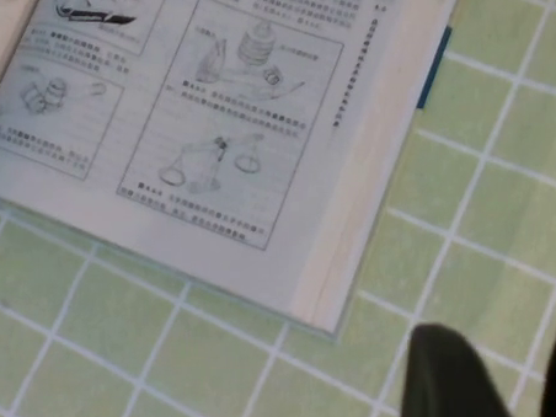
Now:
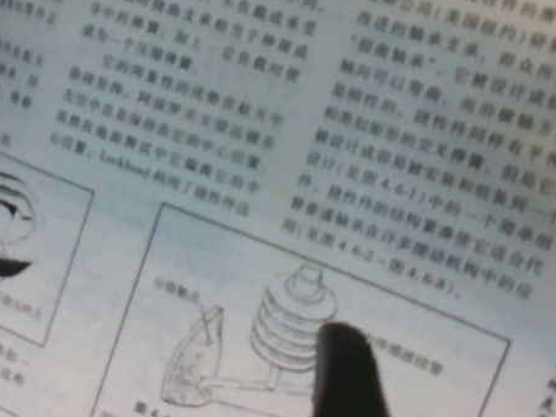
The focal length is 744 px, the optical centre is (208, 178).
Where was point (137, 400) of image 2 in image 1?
[184, 80]
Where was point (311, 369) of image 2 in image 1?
[264, 64]
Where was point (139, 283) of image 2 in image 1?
[186, 30]
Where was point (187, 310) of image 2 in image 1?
[209, 41]
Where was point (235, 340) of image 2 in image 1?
[231, 54]
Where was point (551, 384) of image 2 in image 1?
[359, 58]
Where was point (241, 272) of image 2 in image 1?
[235, 25]
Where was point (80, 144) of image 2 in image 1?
out of view
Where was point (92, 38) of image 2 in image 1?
out of view
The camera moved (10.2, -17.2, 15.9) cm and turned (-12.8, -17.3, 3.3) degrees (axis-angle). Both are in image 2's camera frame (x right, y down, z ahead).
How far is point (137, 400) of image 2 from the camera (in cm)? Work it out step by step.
Match in image 1: (184, 80)
Lens distortion: small
Corrected for the turn = (184, 80) rotated by (12.8, 17.3, -3.3) degrees = (408, -111)
Disparity in y = -111 - 400 = -511 px
Pixels from centre = -111 - 178 = -289 px
Depth = (focal length * move down - pixels from centre * move ahead) / disparity = (744 * (-17.2) - (-289) * 15.9) / (-511) = (-12796.8 - (-4595.1)) / (-511) = -8201.7 / (-511) = 16.1 cm
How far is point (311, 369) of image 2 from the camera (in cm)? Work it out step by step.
Match in image 1: (264, 64)
Lens distortion: small
Corrected for the turn = (264, 64) rotated by (12.8, 17.3, -3.3) degrees = (502, -143)
Disparity in y = -143 - 369 = -512 px
Pixels from centre = -143 - 178 = -321 px
Depth = (focal length * move down - pixels from centre * move ahead) / disparity = (744 * (-17.2) - (-321) * 15.9) / (-512) = (-12796.8 - (-5103.9)) / (-512) = -7692.9 / (-512) = 15.0 cm
